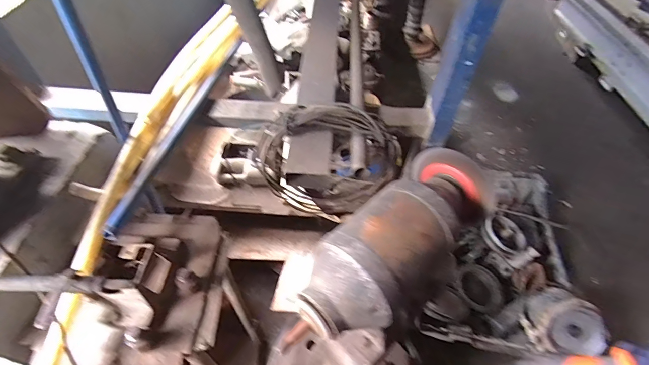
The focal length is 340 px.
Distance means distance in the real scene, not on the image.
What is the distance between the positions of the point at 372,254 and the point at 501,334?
1.280m

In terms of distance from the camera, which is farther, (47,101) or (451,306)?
(451,306)

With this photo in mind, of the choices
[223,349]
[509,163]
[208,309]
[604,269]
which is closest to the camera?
[208,309]

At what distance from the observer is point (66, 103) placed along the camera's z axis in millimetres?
959

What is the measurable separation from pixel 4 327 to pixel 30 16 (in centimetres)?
89.0

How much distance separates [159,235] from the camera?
2.461 ft

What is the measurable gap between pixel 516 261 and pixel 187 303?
1.417m

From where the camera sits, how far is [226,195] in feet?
4.746

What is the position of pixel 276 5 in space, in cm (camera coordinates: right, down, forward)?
(-32.2, -118.9, 229.9)

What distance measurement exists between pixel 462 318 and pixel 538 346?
281mm

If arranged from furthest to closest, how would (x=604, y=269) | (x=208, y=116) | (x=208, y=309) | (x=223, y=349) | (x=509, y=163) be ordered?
(x=509, y=163) > (x=604, y=269) > (x=223, y=349) > (x=208, y=116) > (x=208, y=309)

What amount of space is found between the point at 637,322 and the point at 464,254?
762 mm

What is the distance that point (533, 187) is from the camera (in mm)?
1777

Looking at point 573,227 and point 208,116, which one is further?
point 573,227

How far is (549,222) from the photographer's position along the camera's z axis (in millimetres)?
1674

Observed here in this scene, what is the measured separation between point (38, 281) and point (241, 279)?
101.0cm

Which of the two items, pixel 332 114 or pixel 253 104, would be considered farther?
pixel 253 104

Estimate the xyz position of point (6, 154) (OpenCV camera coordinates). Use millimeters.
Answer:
(-640, -57, 691)

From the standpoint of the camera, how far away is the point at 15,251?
61.8cm

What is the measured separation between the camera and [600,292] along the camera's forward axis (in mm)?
1548

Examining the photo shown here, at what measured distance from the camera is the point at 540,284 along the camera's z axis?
1.499 meters

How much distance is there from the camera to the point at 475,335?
1.291 metres

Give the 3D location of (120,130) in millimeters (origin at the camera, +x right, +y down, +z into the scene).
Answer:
(-460, -118, 774)
